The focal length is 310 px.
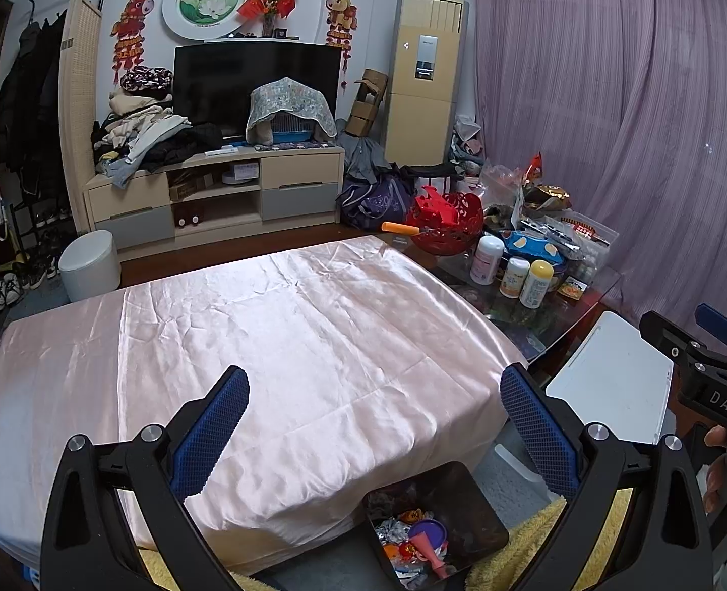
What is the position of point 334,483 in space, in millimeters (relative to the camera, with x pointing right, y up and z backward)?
(-35, -213, -305)

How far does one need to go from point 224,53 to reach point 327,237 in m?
1.33

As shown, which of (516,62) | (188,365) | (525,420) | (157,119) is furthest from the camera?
(516,62)

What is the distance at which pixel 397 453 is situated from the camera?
1.130 feet

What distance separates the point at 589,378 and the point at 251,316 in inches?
30.54

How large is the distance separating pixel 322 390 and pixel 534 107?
2047mm

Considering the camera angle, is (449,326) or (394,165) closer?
(449,326)

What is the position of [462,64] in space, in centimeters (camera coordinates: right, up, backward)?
(70.8, 167.8, -171.9)

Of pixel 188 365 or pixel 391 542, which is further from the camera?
pixel 391 542

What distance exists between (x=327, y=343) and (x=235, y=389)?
0.39m

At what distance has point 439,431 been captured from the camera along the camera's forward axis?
0.38 metres

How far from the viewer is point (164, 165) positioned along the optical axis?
47.28 inches

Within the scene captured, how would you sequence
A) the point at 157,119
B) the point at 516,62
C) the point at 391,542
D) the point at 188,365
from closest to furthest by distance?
1. the point at 188,365
2. the point at 391,542
3. the point at 157,119
4. the point at 516,62

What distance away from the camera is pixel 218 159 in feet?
4.43

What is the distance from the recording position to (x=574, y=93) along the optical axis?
1213 millimetres

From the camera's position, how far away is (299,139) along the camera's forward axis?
1.60 metres

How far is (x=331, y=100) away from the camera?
177.8 centimetres

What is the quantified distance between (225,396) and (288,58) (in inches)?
82.52

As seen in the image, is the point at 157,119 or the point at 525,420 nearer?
the point at 525,420

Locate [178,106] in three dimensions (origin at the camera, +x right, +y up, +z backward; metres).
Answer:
(-1.092, 1.072, -1.316)

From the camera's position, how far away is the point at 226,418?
94 mm

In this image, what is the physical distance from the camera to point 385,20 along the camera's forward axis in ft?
5.50

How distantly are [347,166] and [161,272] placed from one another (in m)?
1.22
